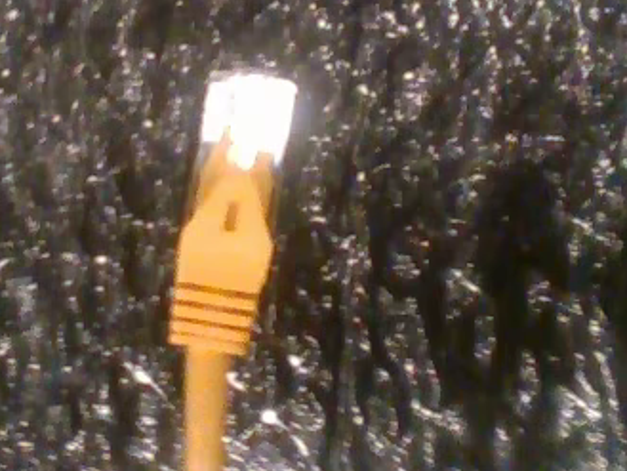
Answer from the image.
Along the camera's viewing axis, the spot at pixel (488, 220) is 6.7 inches out.
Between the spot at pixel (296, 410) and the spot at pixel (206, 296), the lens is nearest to the spot at pixel (206, 296).
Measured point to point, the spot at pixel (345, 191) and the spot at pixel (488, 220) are 0.8 inches apart.
